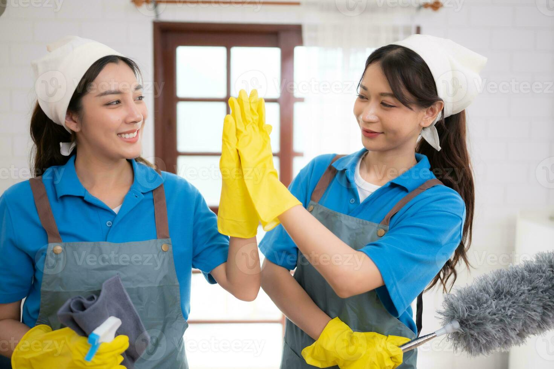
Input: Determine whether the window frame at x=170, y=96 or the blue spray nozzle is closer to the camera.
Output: The blue spray nozzle, it seems.
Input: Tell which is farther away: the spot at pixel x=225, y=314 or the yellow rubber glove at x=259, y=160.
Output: My answer is the spot at pixel x=225, y=314.
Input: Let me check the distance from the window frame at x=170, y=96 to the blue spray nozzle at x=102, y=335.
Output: approx 132.3 centimetres
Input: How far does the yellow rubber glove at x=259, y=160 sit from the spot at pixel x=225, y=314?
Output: The distance is about 133.9 centimetres.
